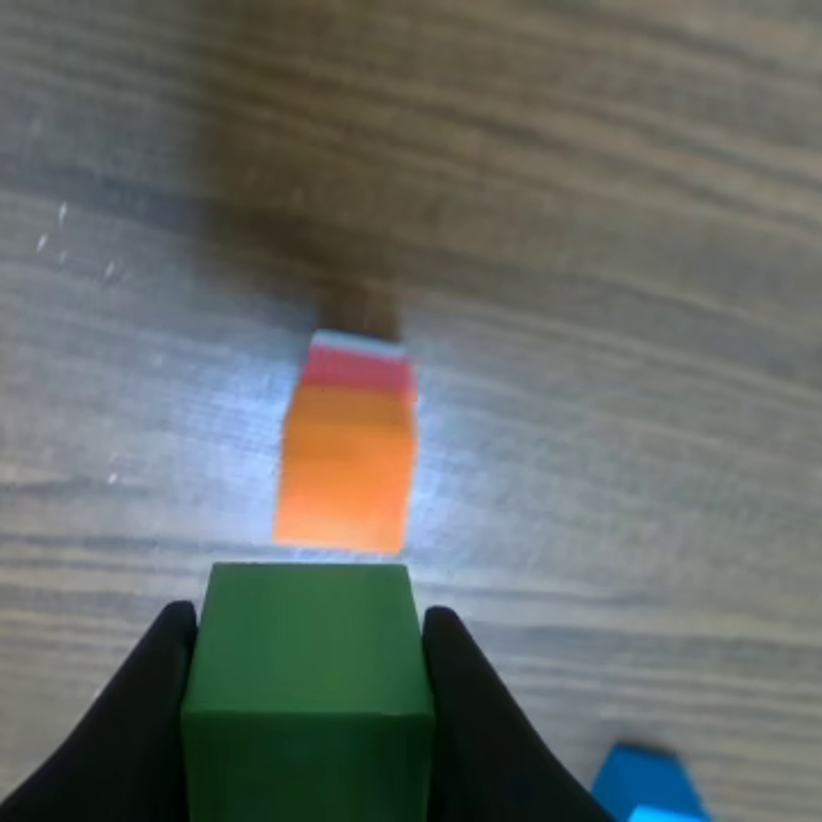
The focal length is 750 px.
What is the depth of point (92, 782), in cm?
6.4
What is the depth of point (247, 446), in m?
0.23
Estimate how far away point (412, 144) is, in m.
0.20
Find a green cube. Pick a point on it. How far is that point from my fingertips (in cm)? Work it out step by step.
Where the fingertips would meet: pixel (306, 648), depth ≈ 9.9 cm
Green cube: pixel (304, 706), depth ≈ 7.8 cm
Ahead = object depth - fingertip depth = 7.8 - 9.9 = -2.1 cm
Right of the fingertips ≈ 0.0 cm
Down from the fingertips ≈ 0.0 cm
Distance = √(ahead² + right² + down²) = √((-2.1)² + 0.0² + 0.0²) = 2.1 cm
